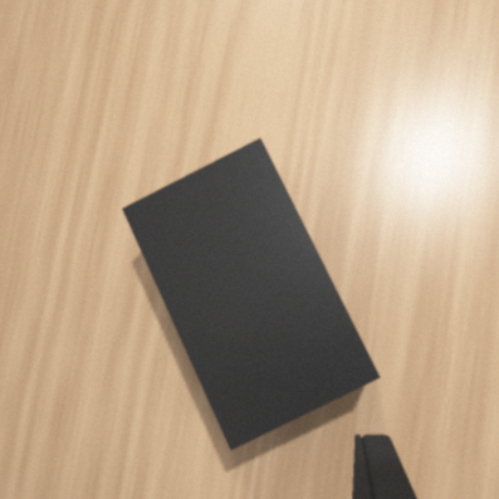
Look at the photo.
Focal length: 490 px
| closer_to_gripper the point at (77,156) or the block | The block |
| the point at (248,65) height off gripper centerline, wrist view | Up by 9.3 cm |
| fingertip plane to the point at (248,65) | 14.6 cm |
